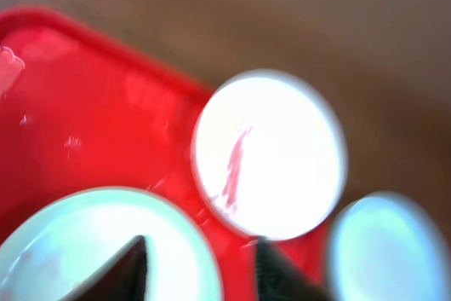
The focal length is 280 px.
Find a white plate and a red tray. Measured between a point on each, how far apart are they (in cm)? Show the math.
White plate: at (268, 141), depth ≈ 32.7 cm
Red tray: at (64, 116), depth ≈ 26.8 cm
Offset across the image ≈ 21.5 cm
Depth offset = 32.7 − 26.8 = 5.9 cm
Distance = √(offset across the image² + depth offset²) = √(21.5² + 5.9²) = 22.3 cm
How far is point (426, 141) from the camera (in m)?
0.46
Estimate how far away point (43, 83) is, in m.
0.27
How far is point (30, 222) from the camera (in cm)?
22.9
